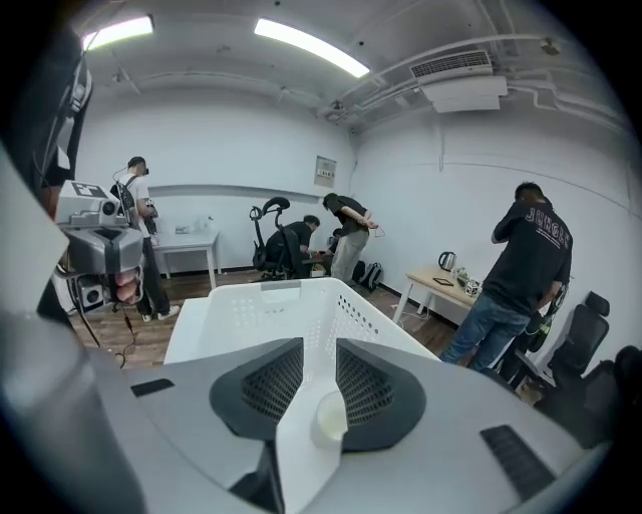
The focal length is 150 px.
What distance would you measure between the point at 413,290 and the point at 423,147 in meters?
2.346

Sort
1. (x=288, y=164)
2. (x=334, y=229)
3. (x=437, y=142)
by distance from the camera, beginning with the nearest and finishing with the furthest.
(x=437, y=142)
(x=288, y=164)
(x=334, y=229)

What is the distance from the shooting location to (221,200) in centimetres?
218.8

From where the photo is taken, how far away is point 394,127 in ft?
6.847

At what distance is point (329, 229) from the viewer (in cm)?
345.9

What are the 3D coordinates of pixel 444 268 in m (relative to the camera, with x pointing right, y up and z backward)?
(1.562, -0.072, -1.566)

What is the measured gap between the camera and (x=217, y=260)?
2447mm

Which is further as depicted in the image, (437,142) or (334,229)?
(334,229)

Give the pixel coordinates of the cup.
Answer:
[330,417]

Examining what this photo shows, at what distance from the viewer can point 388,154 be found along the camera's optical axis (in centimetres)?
233.5

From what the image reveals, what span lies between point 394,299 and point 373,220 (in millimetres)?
1561

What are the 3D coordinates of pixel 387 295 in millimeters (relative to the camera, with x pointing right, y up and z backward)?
(1248, -594, -2574)

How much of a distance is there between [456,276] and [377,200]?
2014 millimetres

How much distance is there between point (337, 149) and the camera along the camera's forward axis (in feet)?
9.051

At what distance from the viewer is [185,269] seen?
6.959 ft

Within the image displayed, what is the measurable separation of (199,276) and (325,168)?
312.1 centimetres

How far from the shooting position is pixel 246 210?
8.085ft

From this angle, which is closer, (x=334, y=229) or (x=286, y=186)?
(x=286, y=186)

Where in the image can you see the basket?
(250, 311)
